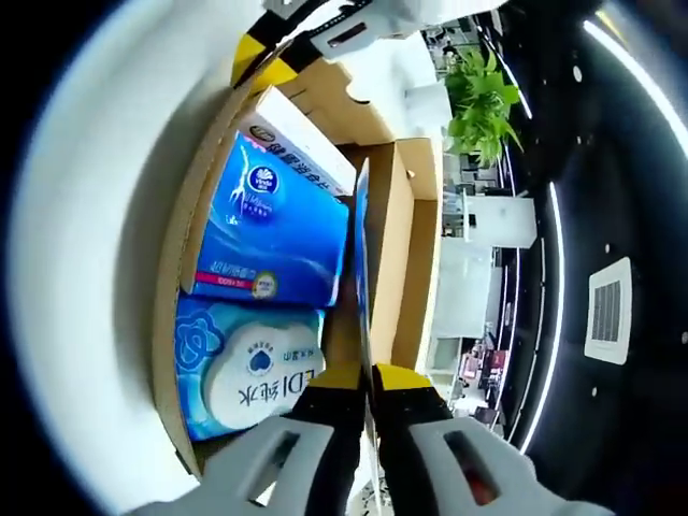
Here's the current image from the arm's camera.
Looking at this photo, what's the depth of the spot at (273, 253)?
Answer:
0.138 meters.
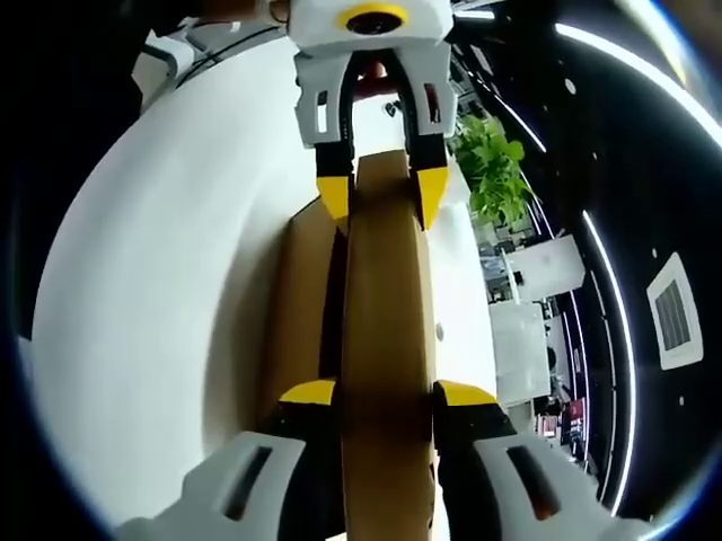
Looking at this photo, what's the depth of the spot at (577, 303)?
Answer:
4.083 meters.
